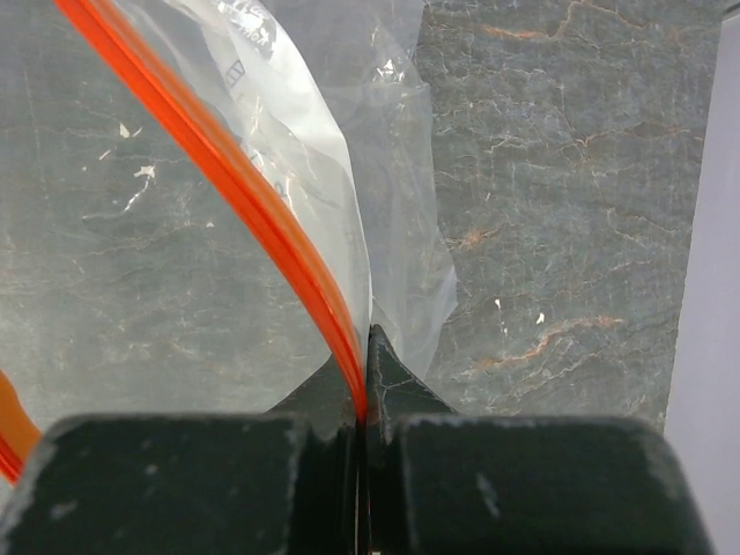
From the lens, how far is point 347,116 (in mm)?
311

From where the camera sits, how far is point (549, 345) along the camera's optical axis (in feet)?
1.26

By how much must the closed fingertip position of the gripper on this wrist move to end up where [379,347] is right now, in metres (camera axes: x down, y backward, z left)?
(0.001, 0.030, -0.004)

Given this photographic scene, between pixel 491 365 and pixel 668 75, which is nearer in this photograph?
pixel 491 365

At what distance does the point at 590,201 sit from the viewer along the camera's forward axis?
1.324 feet

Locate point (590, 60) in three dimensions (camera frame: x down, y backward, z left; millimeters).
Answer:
(-197, -403, -199)

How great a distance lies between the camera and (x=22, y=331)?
0.781ft

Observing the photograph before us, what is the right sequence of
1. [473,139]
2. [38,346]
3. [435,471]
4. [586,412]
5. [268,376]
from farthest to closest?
[586,412] > [473,139] > [268,376] > [38,346] > [435,471]

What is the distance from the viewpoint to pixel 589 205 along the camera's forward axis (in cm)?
40.3

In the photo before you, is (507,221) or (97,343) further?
(507,221)

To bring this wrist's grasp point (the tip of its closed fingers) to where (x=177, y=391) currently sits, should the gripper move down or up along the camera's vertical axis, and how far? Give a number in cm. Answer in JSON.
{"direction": "down", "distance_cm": 5.0}

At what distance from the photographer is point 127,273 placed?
0.26m

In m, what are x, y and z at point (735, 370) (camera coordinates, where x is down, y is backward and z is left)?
(0.088, -0.431, -0.353)

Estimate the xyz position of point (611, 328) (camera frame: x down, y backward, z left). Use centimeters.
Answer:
(4.6, -41.5, -22.3)

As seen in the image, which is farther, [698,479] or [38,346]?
[698,479]

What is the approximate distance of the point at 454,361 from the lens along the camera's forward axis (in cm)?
34.7

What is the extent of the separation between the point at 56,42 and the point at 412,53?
223 millimetres

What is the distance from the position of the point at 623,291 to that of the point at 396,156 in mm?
261

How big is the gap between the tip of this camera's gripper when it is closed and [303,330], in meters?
0.16

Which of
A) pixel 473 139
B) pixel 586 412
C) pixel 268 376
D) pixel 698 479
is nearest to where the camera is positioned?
pixel 268 376

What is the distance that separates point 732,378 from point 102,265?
54.3cm

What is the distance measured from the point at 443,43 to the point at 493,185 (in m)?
0.12

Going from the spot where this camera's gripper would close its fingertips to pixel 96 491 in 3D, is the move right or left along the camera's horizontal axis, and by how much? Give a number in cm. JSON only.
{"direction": "left", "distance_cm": 1.7}

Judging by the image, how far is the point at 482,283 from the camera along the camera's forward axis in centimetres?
35.7

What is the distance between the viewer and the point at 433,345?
33.9 cm

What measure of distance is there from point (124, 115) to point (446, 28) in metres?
0.24

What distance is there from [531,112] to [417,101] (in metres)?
0.11
